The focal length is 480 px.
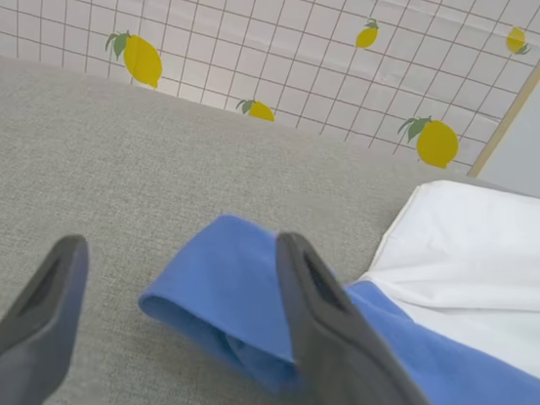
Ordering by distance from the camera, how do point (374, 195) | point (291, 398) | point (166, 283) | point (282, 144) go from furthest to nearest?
point (282, 144) > point (374, 195) > point (291, 398) > point (166, 283)

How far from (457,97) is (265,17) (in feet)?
1.22

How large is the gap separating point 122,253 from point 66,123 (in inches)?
5.60

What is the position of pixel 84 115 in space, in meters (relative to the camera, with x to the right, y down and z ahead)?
(-0.138, -0.067, 0.341)

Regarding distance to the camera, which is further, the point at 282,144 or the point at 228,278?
the point at 282,144

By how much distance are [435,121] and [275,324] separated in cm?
87.0

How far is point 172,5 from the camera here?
0.85 meters

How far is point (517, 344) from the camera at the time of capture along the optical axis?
0.26 m

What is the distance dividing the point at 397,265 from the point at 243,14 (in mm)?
694

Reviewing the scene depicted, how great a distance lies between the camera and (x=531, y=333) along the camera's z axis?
0.891ft

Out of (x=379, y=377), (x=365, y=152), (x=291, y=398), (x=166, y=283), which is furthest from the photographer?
(x=365, y=152)

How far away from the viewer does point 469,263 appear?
1.007 feet

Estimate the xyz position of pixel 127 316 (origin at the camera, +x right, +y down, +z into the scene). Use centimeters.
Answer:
(-6.3, 5.1, 20.3)

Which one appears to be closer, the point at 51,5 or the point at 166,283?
the point at 166,283

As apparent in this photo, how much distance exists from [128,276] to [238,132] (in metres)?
0.21

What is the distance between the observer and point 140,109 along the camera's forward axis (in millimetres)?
379

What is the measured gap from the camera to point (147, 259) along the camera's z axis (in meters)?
0.23

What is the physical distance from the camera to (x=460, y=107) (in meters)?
0.95

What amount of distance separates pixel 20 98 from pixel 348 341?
348 mm

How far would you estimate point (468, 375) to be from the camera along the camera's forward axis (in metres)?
0.17

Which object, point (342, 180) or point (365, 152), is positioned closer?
point (342, 180)

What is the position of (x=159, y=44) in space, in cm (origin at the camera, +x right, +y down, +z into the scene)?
(-20.7, -30.1, 88.5)

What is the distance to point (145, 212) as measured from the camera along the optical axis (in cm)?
26.4
